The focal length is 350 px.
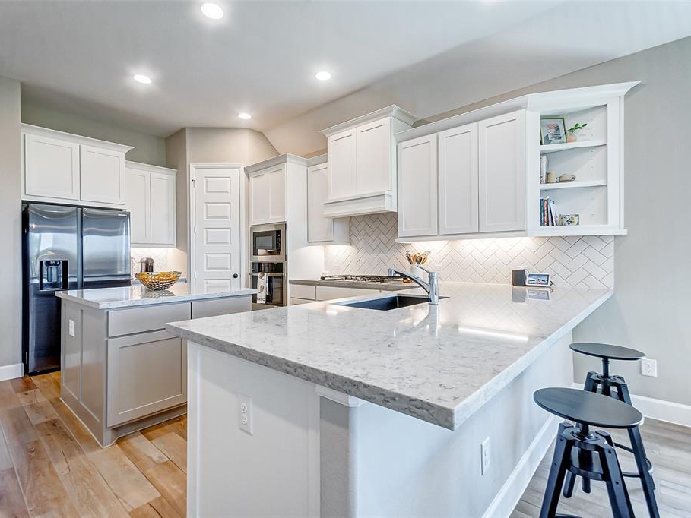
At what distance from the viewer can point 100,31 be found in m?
2.72

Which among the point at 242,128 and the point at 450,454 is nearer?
the point at 450,454

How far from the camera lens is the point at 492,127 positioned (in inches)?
118

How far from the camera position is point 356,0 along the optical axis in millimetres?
2452

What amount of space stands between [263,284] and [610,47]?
386cm

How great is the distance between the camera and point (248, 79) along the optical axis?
3.53 meters

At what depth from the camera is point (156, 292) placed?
2462 millimetres

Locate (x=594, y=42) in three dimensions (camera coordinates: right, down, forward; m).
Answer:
(1.82, -1.60, 2.67)

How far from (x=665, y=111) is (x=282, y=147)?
13.3 ft

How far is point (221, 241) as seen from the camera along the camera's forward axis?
15.7 feet

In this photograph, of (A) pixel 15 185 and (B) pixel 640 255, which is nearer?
(B) pixel 640 255

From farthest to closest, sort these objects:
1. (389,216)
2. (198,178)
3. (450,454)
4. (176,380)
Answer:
(198,178), (389,216), (176,380), (450,454)

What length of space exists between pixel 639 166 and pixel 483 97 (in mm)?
1389

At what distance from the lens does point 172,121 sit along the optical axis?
14.8 ft

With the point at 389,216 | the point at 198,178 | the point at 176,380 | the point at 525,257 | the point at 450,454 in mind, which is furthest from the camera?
the point at 198,178

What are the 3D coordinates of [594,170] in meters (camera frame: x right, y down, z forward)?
(1.94, -0.69, 2.83)

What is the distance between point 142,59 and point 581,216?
13.1ft

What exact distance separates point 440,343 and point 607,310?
2.56 metres

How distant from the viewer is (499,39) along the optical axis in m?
2.80

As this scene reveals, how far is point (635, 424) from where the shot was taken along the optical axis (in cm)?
115

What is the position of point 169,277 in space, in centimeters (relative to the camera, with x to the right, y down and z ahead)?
(-134, 14, 261)

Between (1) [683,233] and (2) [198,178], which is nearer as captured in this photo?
(1) [683,233]

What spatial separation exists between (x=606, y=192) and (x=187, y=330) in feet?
10.1
